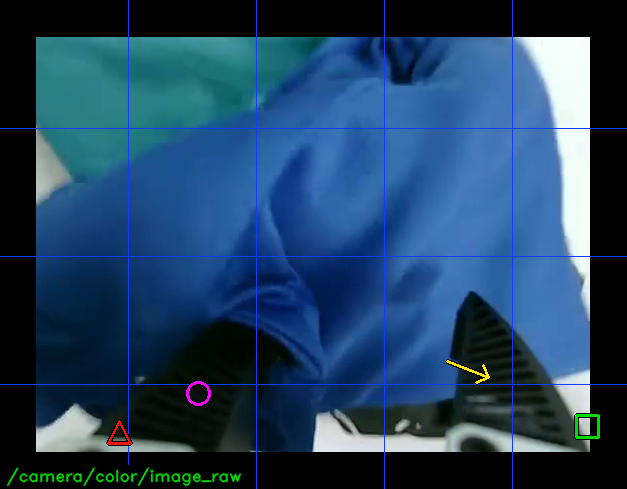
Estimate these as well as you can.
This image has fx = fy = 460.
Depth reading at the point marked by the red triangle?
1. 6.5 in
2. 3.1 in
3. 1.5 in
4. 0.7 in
2
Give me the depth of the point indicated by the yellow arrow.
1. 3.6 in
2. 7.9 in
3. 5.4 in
1
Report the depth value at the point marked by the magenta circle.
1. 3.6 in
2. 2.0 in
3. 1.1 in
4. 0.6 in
1
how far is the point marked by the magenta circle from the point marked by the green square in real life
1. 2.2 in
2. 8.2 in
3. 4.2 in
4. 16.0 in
2
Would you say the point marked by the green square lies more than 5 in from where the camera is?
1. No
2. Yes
2
